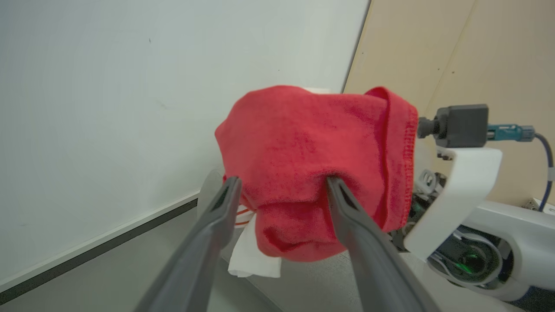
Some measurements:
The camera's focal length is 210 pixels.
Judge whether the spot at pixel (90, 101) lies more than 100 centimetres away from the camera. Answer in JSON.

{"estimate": false}

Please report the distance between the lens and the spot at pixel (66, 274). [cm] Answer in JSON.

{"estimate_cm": 57.0}

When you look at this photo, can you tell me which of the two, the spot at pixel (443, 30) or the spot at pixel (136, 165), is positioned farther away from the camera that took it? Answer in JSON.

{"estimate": "spot at pixel (443, 30)"}

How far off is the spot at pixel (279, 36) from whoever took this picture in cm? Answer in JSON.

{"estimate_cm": 87.6}

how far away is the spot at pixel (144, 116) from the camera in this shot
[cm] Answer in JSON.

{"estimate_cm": 57.7}

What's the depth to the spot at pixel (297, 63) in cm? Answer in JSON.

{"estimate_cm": 106.4}

